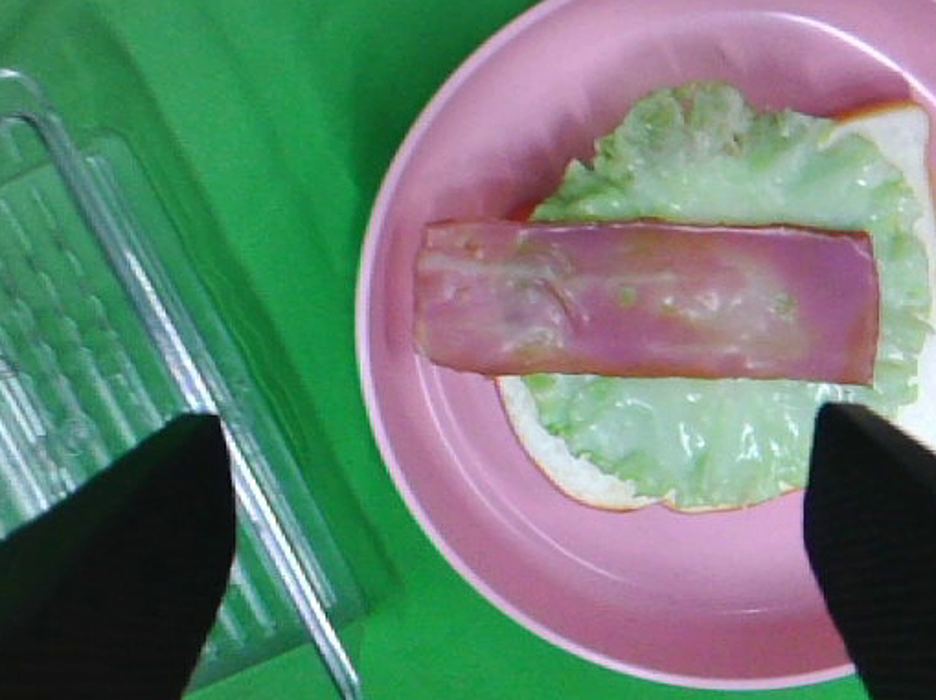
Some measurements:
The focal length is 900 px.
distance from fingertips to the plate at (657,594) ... 7.3 in
